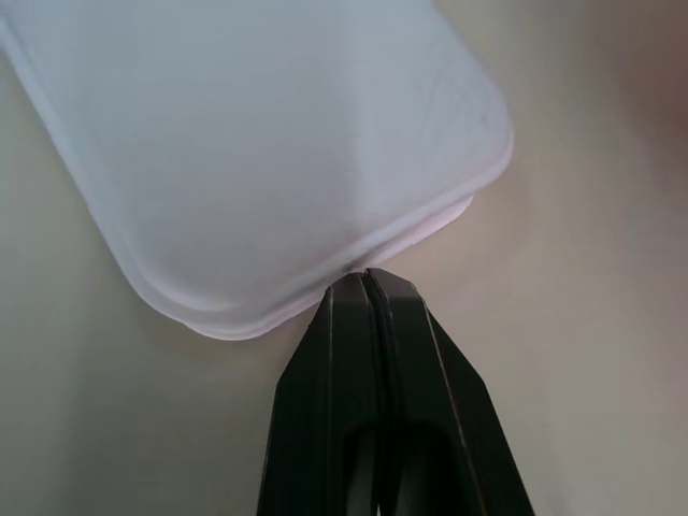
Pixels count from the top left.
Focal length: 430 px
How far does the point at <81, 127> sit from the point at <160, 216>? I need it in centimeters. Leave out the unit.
3.2
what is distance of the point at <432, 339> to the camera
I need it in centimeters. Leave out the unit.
6.6
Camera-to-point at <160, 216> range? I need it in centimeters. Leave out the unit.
9.1
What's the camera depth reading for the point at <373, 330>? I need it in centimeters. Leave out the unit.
6.8
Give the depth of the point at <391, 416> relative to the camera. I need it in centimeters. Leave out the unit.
5.7
